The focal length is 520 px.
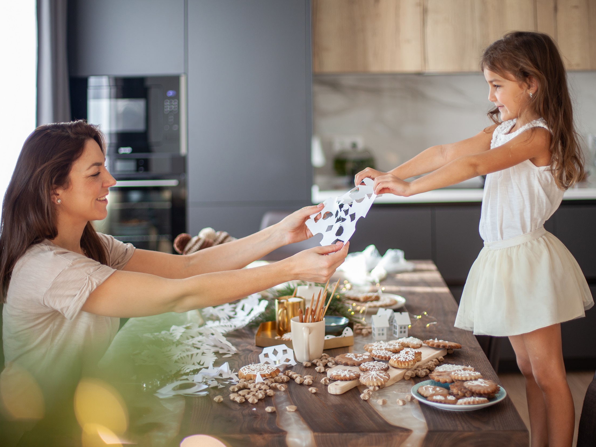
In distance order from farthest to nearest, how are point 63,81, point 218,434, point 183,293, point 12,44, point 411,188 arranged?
1. point 63,81
2. point 12,44
3. point 411,188
4. point 183,293
5. point 218,434

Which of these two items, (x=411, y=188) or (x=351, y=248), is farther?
(x=351, y=248)

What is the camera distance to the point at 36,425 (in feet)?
3.10

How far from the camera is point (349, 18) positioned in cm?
349

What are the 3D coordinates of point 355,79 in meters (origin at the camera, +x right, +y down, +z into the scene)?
(0.43, -1.08, 3.88)

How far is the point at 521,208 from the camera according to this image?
1.40m

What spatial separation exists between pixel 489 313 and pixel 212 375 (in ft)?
2.38

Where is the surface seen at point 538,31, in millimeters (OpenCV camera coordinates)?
(1616, -1292, 3470)

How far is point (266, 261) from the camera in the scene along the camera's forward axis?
7.13 ft

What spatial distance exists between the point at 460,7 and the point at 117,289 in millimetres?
3181

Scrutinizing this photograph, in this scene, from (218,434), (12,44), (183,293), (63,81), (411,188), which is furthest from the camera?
(63,81)

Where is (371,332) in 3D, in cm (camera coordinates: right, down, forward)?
(18, 27, 130)

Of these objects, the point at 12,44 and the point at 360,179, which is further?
the point at 12,44

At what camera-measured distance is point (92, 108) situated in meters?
3.37

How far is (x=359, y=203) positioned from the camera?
1.23 m

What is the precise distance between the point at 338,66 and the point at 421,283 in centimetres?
209

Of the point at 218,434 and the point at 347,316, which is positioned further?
the point at 347,316

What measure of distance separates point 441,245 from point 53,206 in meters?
2.45

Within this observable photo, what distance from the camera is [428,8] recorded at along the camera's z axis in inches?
136

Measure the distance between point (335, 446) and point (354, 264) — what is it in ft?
3.99

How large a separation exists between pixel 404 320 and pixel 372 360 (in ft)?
0.65

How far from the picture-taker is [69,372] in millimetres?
1217

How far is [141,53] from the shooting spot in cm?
332
